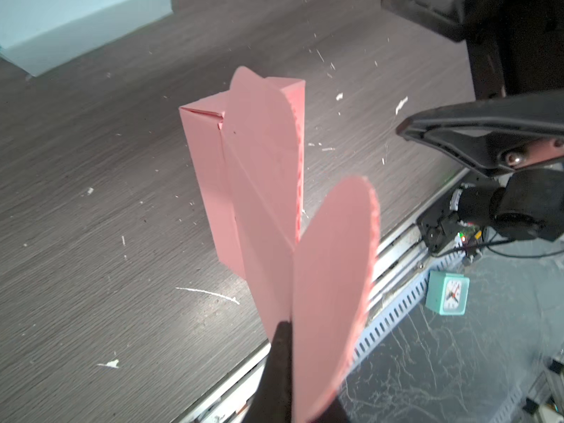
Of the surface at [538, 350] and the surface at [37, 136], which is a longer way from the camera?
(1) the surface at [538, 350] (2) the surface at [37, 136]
1

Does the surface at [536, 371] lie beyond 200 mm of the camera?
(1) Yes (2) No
1

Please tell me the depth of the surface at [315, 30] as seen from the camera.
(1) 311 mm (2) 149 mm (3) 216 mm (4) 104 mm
1

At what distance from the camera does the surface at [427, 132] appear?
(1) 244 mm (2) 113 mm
2

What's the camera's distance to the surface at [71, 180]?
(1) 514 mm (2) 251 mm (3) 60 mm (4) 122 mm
2

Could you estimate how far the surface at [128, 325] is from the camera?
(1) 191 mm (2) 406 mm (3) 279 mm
3

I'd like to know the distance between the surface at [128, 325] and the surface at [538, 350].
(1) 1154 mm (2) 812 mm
2

